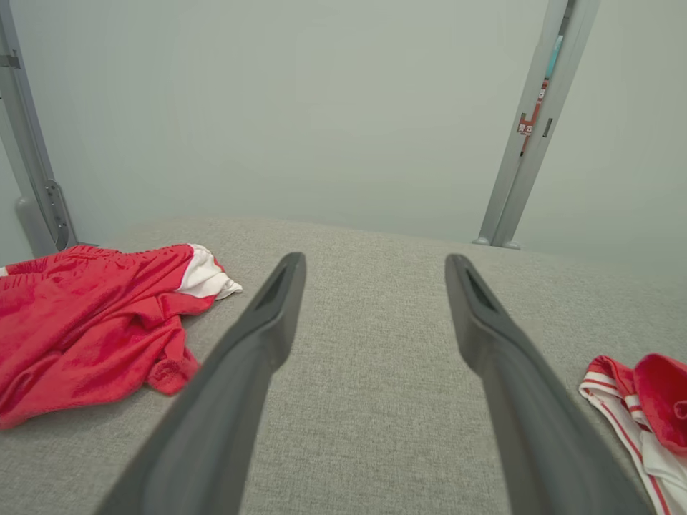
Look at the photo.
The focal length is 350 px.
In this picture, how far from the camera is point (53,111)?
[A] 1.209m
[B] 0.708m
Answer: B
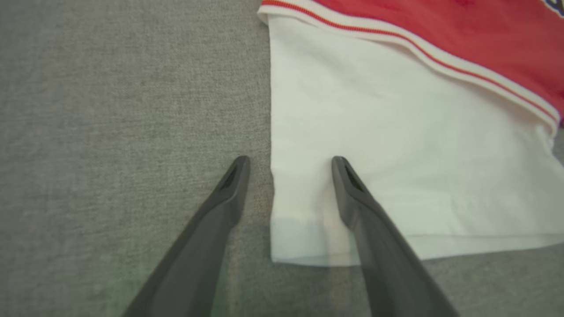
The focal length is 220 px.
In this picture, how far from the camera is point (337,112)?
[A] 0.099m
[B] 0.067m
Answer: A
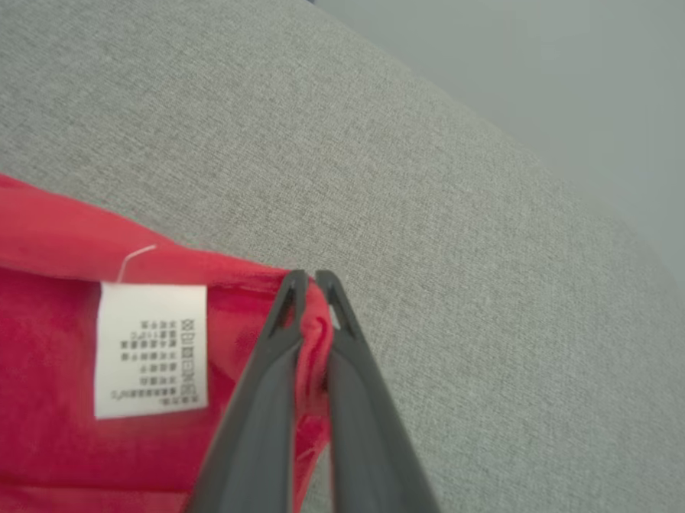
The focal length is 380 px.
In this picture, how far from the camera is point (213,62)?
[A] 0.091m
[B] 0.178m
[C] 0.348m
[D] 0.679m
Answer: B
